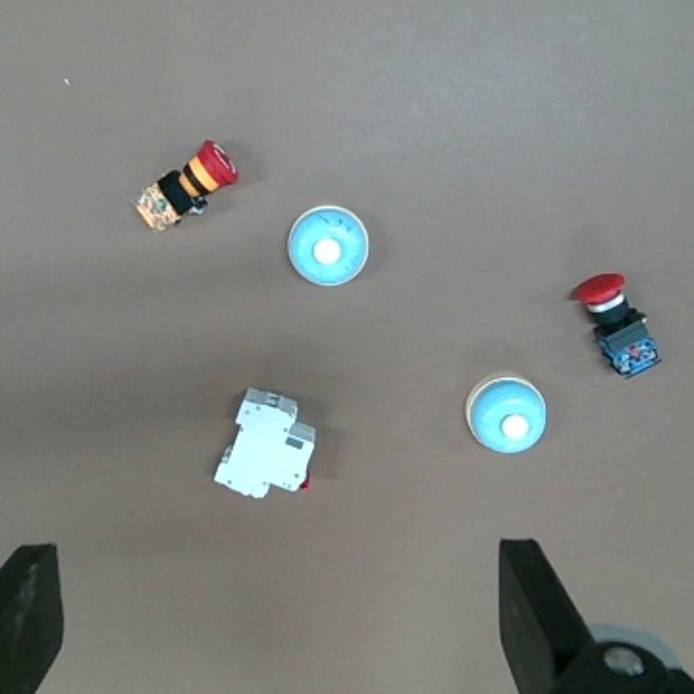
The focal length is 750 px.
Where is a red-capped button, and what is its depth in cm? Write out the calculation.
Location: (600, 290)
Endpoints: (576, 299), (625, 279)
Size in pixels = √((625 - 576)² + (299 - 279)²) = 53 px
Actual size ≈ 3.9 cm
Distance = focal length · actual size / size in pixels = 750 · 3.9 / 53 = 55.2 cm
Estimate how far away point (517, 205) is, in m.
0.594
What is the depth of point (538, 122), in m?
0.582
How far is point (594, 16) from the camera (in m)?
0.568
